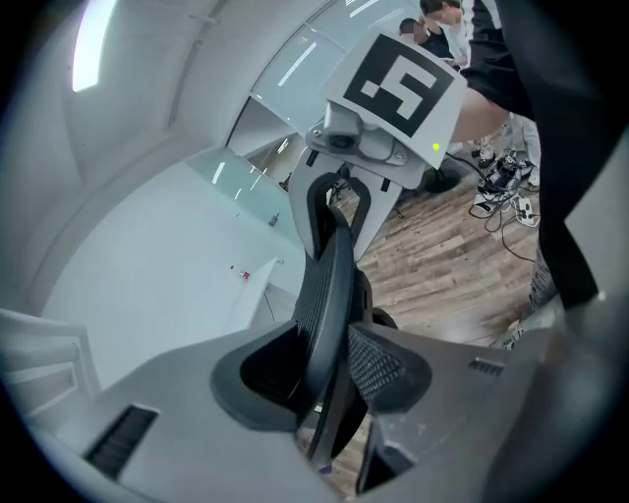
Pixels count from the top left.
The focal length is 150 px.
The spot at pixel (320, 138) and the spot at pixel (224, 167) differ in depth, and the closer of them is the spot at pixel (320, 138).
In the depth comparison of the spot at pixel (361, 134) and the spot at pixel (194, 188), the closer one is the spot at pixel (361, 134).
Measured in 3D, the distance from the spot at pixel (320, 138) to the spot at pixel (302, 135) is 2.19 m.
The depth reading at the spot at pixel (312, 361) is 0.07 m.
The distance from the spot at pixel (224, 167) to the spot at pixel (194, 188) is 0.63 m.
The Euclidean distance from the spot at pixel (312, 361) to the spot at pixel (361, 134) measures 0.15 m.
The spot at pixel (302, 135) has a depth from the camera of 1.72 m.
